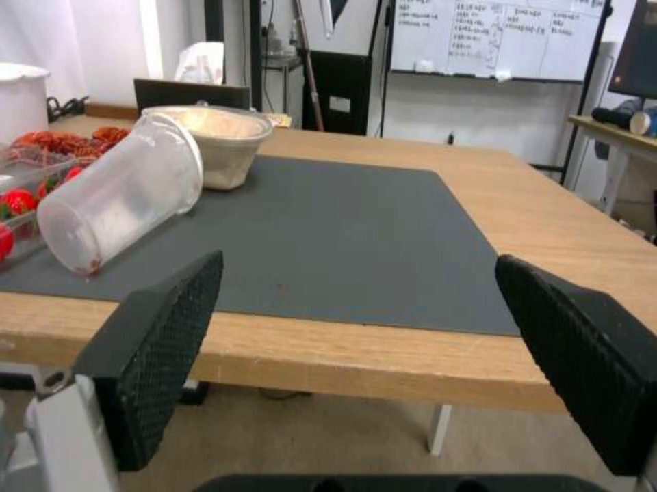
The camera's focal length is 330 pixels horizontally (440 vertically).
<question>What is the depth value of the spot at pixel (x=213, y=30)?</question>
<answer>The depth is 86.0 cm.</answer>
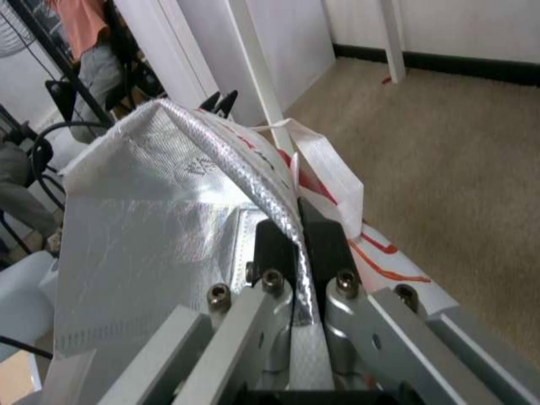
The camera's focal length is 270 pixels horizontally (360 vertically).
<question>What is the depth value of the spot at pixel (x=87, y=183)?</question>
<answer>The depth is 16.3 cm.</answer>
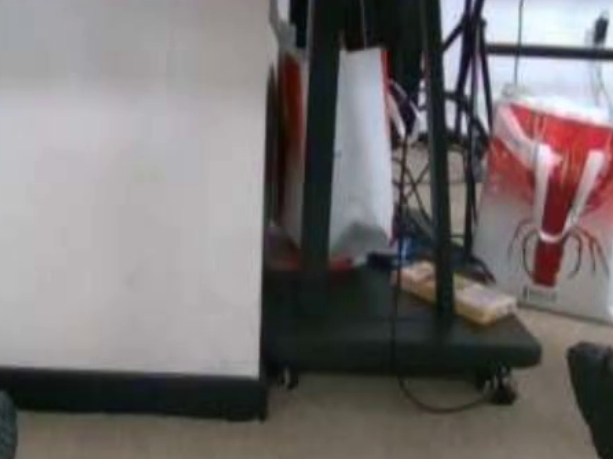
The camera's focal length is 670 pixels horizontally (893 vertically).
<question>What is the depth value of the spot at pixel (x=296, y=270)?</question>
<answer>The depth is 114.9 cm.</answer>
